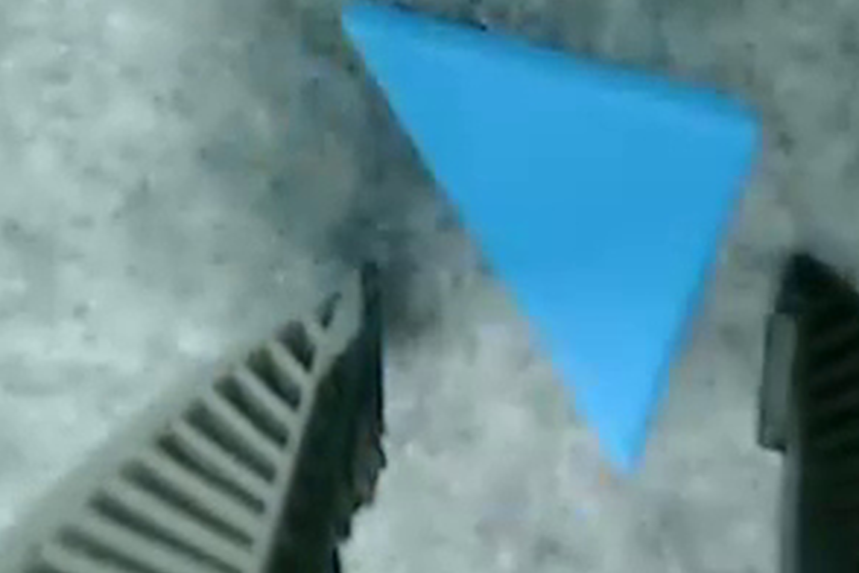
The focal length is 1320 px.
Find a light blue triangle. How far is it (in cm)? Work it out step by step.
Location: (582, 188)
Edges: (480, 242), (718, 93)
Span in the image = √((718 - 480)² + (242 - 93)²) = 281 px
True span ≈ 2.5 cm
Distance from the camera = focal length · true span / span in the image = 1320 · 2.5 / 281 = 11.7 cm
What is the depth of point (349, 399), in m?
0.109
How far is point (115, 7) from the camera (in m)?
0.120
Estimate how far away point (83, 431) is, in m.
0.136
